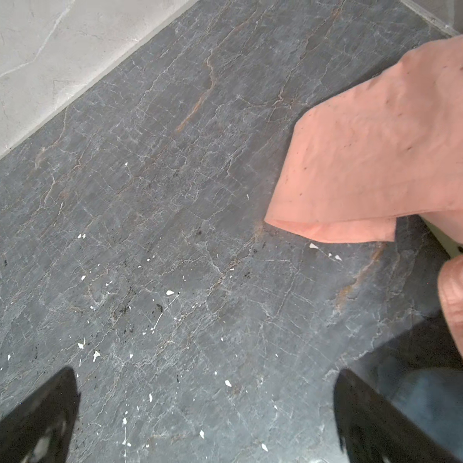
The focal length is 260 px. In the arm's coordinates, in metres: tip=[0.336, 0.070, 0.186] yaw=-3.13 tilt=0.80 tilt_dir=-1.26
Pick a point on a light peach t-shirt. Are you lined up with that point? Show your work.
Light peach t-shirt: pixel (453, 140)
Spot straight below the gripper: (257, 338)
Error right in the image ≈ 0.139 m
Error up in the image ≈ 0.118 m
Image right, in the arm's axes = (cos(yaw), sin(yaw)) = (cos(-3.13), sin(-3.13)) = (-1.000, -0.012)
Image up, in the arm's axes = (-sin(yaw), cos(yaw)) = (0.012, -1.000)
Move = error right × image right + error up × image up = 0.139 × (-1.000, -0.012) + 0.118 × (0.012, -1.000) = (-0.138, -0.120) m
Target = tip + move = (0.336, 0.070) + (-0.138, -0.120) = (0.198, -0.050) m
Distance to move = √((-0.138)² + (-0.120)²) = 0.183 m
Lined up (within 0.02 m)? 0.183 ≥ 0.02, so no
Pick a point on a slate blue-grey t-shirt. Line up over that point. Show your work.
Slate blue-grey t-shirt: pixel (446, 409)
Spot straight below the gripper: (257, 338)
Error right in the image ≈ 0.123 m
Error up in the image ≈ -0.034 m
Image right, in the arm's axes = (cos(yaw), sin(yaw)) = (cos(-3.13), sin(-3.13)) = (-1.000, -0.012)
Image up, in the arm's axes = (-sin(yaw), cos(yaw)) = (0.012, -1.000)
Move = error right × image right + error up × image up = 0.123 × (-1.000, -0.012) + (-0.034) × (0.012, -1.000) = (-0.123, 0.033) m
Target = tip + move = (0.336, 0.070) + (-0.123, 0.033) = (0.213, 0.103) m
Distance to move = √((-0.123)² + 0.033²) = 0.127 m
Lined up to begin with (within 0.02 m)? 0.127 ≥ 0.02, so no
